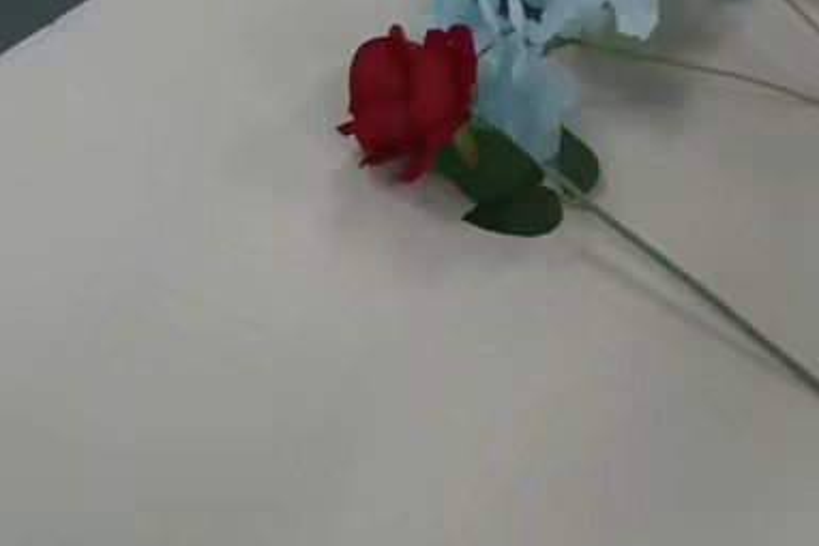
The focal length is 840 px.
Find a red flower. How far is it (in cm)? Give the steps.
Pixel: (406, 101)
Edge pixels: (351, 88), (469, 109)
Size in pixels = sqrt((469 - 351)^2 + (109 - 88)^2) = 120 px
True size ≈ 6.2 cm
Depth = focal length * true size / size in pixels = 840 * 6.2 / 120 = 43.4 cm
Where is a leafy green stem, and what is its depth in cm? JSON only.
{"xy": [807, 377], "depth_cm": 46.8}
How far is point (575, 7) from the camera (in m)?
0.459
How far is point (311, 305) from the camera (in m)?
0.435
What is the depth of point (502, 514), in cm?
39.6
